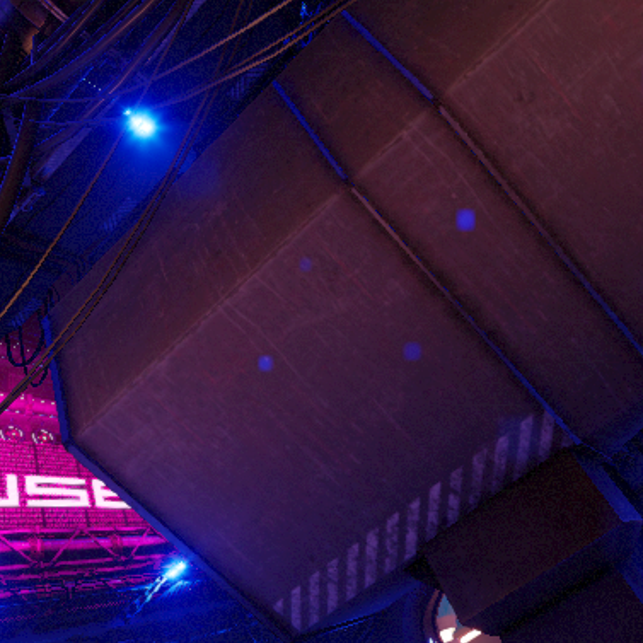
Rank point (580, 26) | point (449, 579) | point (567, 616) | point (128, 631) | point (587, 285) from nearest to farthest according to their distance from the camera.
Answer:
point (580, 26) < point (587, 285) < point (567, 616) < point (449, 579) < point (128, 631)

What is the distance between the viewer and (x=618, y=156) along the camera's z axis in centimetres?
640

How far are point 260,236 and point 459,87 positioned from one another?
320cm

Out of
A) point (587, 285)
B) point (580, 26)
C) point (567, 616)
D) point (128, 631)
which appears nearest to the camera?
point (580, 26)

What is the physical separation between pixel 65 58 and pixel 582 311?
740 cm

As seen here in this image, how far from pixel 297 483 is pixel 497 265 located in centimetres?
437

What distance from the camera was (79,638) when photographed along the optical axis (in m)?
19.1

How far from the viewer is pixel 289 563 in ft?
29.1

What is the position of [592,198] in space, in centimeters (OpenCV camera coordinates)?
(341, -155, 659)

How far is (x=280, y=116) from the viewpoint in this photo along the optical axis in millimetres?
8039

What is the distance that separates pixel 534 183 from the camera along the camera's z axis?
21.7 feet

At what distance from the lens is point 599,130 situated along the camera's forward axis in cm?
633

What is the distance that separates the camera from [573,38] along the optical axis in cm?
606

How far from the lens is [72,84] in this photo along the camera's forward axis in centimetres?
806

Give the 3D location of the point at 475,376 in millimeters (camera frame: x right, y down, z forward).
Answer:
(2157, 745, 7516)

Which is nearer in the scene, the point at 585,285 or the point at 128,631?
the point at 585,285

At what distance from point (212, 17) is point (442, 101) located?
8585 millimetres

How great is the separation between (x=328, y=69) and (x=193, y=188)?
280 centimetres

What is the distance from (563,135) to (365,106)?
8.30ft

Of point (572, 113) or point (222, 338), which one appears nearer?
point (572, 113)

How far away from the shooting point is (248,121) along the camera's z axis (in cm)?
845

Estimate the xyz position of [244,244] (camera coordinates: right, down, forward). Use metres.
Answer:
(-1.05, -1.09, 7.67)

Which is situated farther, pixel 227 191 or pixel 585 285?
pixel 227 191
